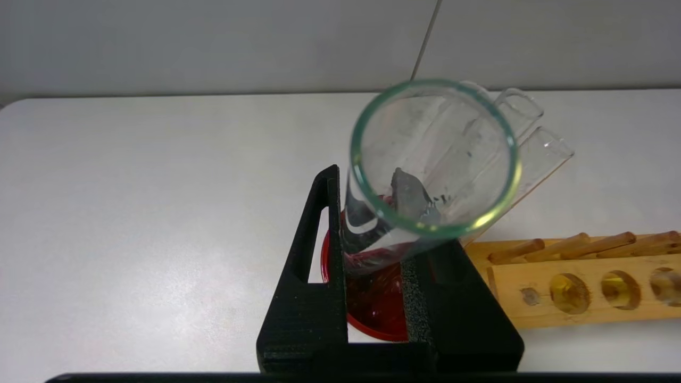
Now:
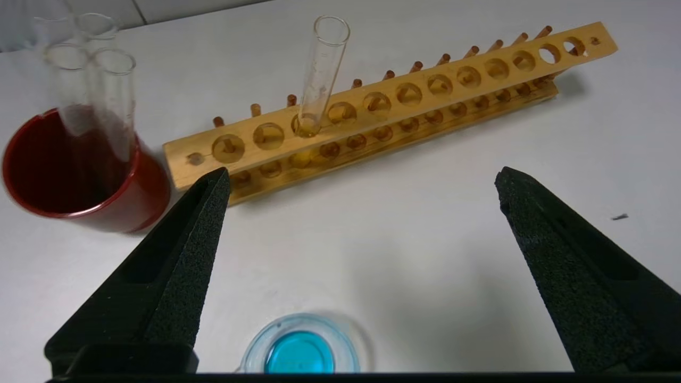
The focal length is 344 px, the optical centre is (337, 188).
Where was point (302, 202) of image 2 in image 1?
[563, 346]
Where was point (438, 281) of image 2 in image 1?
out of view
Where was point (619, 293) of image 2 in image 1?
on the gripper
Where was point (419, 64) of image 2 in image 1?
out of view
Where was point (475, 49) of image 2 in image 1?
out of view
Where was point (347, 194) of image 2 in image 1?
[622, 353]
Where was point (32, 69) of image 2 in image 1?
[295, 115]
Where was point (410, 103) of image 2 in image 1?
out of view
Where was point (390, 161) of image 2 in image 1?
out of view
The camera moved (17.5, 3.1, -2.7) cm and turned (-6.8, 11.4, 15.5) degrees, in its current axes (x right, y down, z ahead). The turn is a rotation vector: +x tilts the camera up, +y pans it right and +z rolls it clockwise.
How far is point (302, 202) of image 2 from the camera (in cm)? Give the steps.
Match in image 1: (563, 346)
Lens distortion: small
Corrected for the turn = (563, 346) rotated by (6.8, -11.4, -15.5) degrees = (493, 238)
Disparity in x = 493 − 302 = 191 px
Pixels from centre = 493 − 337 = 156 px
Depth = (focal length × move right − pixels from centre × move ahead) / disparity = (344 × 17.5 − 156 × (-2.7)) / 191 = (6020 − (-421.2)) / 191 = 6441.2 / 191 = 33.7 cm
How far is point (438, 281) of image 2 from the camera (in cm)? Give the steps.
Match in image 1: out of view, so can't triangulate
Depth by eye ≈ 32.6 cm
